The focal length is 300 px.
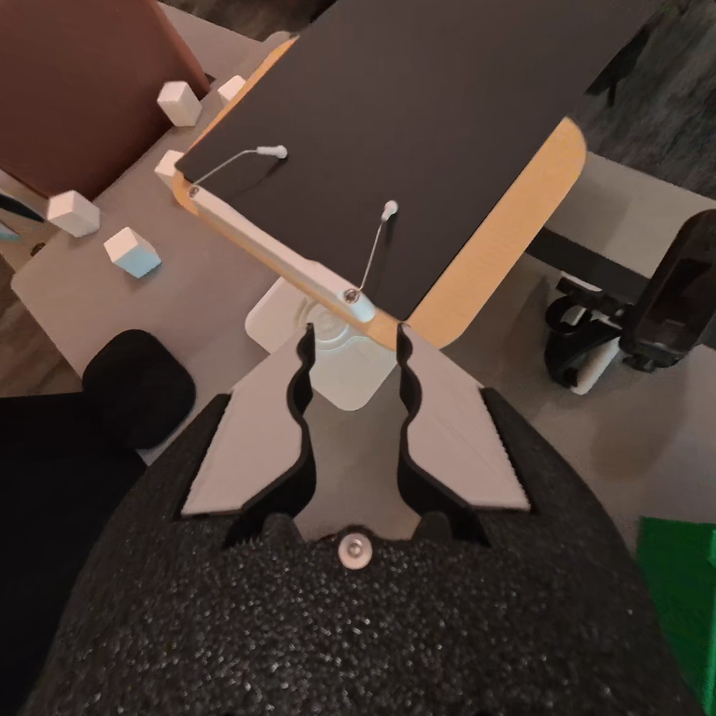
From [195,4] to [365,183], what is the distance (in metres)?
3.437

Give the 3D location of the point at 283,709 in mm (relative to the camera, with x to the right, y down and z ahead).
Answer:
(-9, 43, 37)

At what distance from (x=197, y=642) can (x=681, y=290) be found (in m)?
0.350

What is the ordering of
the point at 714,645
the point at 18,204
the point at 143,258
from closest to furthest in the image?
the point at 714,645
the point at 18,204
the point at 143,258

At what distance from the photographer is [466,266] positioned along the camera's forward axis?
0.741ft

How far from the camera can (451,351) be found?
393 millimetres

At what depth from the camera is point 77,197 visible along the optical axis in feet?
1.756

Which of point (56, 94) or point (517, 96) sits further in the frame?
point (56, 94)

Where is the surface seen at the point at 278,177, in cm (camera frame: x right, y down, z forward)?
(-7.5, -16.8, 28.1)

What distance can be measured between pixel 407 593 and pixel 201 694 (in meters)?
0.029

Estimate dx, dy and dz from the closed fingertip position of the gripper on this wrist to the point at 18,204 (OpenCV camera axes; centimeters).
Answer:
(-33.6, -13.8, 14.5)

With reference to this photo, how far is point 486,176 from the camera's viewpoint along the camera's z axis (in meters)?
0.240

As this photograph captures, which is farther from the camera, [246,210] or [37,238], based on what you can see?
[37,238]

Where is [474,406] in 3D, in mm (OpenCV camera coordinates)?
(34, 14, 89)

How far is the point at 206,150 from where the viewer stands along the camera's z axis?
30.4 centimetres

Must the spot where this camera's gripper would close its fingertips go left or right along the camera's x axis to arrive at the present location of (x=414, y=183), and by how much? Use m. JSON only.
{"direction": "right", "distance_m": 0.048}

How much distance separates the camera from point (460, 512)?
0.063m

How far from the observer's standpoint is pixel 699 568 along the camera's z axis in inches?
8.96

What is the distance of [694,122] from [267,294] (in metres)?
2.006

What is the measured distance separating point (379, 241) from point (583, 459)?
32.4 cm

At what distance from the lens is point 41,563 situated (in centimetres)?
28.3

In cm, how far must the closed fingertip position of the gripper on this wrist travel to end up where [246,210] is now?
20.3

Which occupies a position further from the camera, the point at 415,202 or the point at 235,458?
the point at 415,202

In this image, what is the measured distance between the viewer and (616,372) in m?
0.352

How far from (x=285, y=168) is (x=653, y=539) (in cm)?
49.6

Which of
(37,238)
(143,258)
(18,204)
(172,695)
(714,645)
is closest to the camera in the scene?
(172,695)

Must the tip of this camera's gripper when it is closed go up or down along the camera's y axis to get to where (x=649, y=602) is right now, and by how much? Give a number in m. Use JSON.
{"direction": "down", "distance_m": 0.055}
